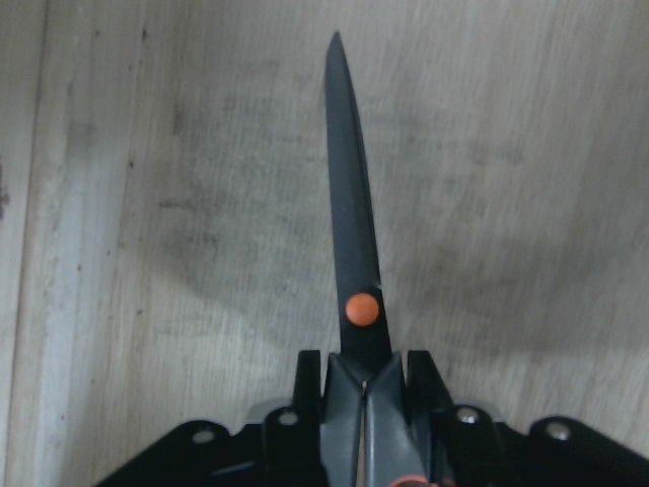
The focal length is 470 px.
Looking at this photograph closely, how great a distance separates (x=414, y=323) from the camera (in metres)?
0.163

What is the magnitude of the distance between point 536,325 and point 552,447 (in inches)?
2.64

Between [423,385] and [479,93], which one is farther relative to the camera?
[479,93]

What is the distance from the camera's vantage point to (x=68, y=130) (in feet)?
0.433

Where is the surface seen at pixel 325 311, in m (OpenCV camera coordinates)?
(-0.001, 0.024, 0.164)

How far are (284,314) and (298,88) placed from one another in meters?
0.077

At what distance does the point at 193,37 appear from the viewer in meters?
0.158

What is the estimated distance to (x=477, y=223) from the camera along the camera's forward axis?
159 millimetres

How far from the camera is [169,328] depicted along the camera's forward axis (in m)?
0.168

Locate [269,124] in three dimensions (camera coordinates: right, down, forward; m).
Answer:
(-0.020, -0.040, 0.159)

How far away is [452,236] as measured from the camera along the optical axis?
0.160 meters

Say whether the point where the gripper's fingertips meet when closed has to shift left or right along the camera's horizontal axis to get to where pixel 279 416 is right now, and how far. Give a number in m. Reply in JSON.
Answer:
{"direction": "left", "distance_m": 0.024}

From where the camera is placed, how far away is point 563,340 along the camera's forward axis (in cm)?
16.3

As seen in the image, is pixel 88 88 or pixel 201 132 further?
pixel 201 132

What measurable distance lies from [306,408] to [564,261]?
101 mm

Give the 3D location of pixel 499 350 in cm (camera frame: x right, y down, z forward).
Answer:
(5.9, 3.8, 16.3)

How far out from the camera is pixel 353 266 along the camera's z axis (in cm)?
14.6

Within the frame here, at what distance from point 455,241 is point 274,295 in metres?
0.065

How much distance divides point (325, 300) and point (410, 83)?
0.258 ft

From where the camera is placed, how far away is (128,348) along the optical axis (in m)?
0.171

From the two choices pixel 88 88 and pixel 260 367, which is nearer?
pixel 88 88

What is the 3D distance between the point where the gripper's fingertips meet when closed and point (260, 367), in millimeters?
40

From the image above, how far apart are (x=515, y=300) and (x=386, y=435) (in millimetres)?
64

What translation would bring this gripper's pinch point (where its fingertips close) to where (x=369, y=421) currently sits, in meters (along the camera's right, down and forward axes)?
(0.000, -0.004, -0.019)
